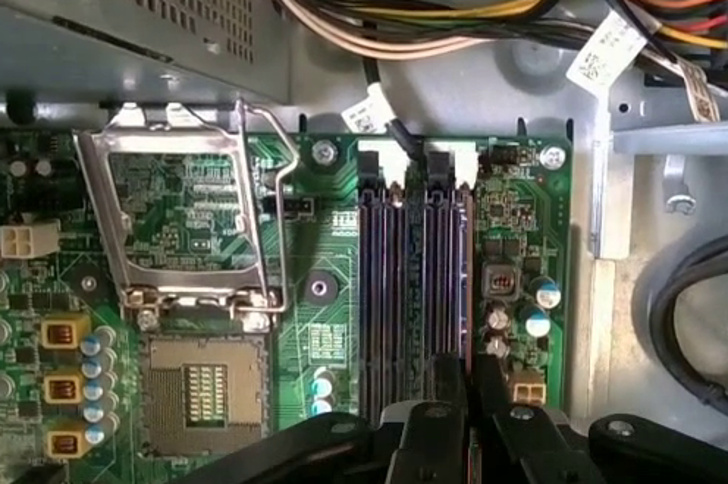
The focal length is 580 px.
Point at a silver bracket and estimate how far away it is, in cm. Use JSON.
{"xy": [241, 291], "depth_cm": 18.2}
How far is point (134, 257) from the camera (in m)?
0.18
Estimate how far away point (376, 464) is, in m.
0.11
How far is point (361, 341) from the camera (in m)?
0.18
